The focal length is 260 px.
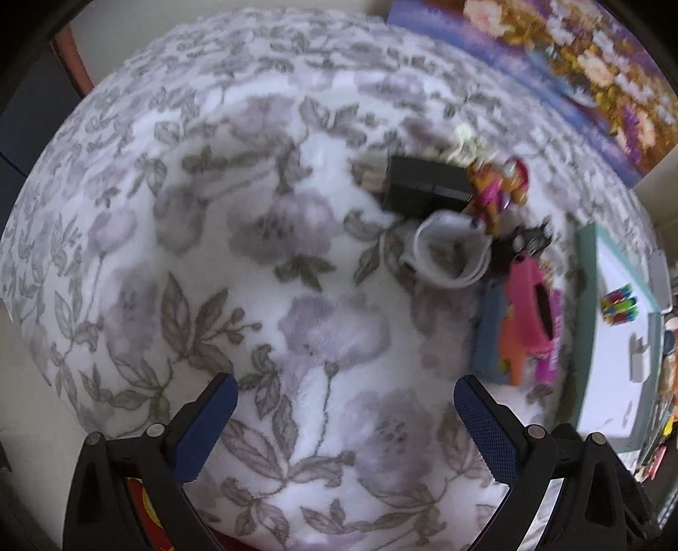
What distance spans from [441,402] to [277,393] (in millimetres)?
104

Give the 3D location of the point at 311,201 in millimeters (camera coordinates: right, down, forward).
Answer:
(-22, -65, 167)

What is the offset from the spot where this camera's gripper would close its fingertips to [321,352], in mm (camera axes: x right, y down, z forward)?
(-12, -3, 20)

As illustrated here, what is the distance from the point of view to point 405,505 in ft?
0.441

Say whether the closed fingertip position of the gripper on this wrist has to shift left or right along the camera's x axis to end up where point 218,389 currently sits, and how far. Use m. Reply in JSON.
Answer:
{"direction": "left", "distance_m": 0.047}

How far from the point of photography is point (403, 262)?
165 mm

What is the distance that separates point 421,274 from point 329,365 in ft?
0.253

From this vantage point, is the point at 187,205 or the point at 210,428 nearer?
the point at 210,428

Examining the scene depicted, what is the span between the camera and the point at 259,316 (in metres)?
0.151

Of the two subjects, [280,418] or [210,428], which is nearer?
[210,428]

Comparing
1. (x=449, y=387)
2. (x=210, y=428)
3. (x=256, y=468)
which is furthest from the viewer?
(x=449, y=387)

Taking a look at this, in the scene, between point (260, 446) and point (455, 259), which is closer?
point (260, 446)

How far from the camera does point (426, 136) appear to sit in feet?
0.626

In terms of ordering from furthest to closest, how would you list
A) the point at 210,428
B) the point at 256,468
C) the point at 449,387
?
the point at 449,387 > the point at 256,468 > the point at 210,428

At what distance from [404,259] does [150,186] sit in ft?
0.686

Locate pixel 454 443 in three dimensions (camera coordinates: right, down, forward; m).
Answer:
(0.076, 0.100, 0.147)

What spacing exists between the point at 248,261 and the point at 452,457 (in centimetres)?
19.1

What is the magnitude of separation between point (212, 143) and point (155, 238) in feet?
0.303

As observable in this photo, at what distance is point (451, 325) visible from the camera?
162 mm

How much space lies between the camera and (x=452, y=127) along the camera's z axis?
0.198 m

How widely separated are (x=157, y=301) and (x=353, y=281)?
134 mm

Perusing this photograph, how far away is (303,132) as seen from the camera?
17.8cm

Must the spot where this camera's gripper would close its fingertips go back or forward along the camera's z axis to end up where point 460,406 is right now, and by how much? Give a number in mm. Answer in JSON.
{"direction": "back", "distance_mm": 32}

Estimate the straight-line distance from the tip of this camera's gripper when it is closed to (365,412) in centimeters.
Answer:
4.0

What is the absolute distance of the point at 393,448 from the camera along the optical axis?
143 millimetres

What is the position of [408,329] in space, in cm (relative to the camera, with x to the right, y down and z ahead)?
(4.1, 2.0, 15.8)

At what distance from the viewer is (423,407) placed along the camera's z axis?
0.492 feet
